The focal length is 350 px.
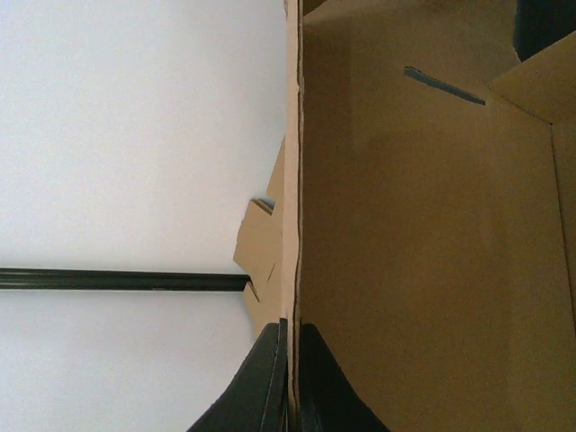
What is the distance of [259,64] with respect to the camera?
0.539 metres

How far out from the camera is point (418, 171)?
0.161 meters

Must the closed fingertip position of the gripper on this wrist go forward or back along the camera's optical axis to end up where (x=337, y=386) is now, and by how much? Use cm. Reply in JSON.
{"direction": "back", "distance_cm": 3.6}

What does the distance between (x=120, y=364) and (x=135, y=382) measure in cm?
4.5

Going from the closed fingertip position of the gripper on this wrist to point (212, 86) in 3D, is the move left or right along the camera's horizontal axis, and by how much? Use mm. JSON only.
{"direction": "left", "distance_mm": 119}

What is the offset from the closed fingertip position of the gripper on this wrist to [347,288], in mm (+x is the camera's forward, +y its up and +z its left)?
(38, 7, -21)

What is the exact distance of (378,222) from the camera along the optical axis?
0.481 feet

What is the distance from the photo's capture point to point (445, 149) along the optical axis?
171mm

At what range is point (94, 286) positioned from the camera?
0.719 meters

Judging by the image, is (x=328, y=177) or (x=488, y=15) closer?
(x=328, y=177)

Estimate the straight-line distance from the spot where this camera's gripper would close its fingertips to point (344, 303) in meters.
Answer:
0.041

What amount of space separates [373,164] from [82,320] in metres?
0.709

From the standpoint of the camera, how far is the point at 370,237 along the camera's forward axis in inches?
5.65

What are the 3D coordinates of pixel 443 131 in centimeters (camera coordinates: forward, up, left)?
(17.2, 4.2, -7.5)

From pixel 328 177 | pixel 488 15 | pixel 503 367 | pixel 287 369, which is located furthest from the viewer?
pixel 488 15

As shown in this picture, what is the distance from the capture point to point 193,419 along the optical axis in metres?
0.598

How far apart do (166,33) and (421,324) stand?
506mm

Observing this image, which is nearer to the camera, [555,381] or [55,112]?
[555,381]

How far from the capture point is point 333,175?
0.459ft

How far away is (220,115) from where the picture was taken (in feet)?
1.898

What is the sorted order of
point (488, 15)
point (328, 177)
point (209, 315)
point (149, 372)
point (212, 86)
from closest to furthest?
point (328, 177)
point (488, 15)
point (212, 86)
point (149, 372)
point (209, 315)

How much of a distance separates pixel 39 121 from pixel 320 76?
54.5 centimetres

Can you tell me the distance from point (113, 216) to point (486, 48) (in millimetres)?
641

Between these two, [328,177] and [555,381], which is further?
[555,381]

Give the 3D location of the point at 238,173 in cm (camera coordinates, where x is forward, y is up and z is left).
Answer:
(65.7, 8.4, 9.3)

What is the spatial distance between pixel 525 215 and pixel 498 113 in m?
0.057

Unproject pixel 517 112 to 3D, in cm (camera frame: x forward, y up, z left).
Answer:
(20.1, 6.1, -13.0)
